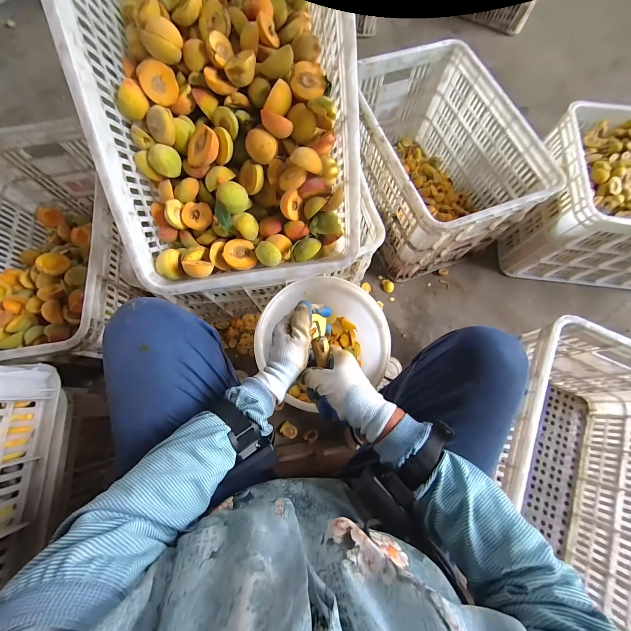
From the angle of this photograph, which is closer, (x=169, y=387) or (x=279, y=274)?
(x=169, y=387)

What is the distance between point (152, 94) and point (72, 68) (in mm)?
100

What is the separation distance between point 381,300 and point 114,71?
2.406 ft

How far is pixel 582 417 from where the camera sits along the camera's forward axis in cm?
72.5

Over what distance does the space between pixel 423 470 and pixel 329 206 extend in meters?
0.39

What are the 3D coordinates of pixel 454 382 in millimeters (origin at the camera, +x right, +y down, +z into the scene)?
(177, 85, 343)

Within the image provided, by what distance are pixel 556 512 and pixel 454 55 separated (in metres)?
1.20

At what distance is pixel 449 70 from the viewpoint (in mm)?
759

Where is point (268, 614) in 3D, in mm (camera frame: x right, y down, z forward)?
(-30, 192, 173)

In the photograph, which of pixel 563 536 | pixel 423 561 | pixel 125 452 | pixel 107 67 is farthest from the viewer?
pixel 563 536

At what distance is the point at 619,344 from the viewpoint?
0.49m

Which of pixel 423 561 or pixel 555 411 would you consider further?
pixel 555 411

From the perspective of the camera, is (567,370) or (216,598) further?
(567,370)

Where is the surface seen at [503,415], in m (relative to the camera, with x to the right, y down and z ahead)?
(0.227, 0.120, 0.324)

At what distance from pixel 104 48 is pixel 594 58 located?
219.8cm

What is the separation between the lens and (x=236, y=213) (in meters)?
0.45

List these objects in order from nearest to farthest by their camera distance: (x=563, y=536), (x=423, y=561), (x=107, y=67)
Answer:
(x=423, y=561) → (x=107, y=67) → (x=563, y=536)

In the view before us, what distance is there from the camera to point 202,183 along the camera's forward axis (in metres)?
0.47

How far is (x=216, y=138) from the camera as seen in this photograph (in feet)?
1.41

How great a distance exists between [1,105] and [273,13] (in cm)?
133.0

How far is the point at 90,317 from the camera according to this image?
46.1 cm

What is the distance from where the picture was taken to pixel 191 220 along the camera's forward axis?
0.46 m

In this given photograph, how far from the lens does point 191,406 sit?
353 millimetres
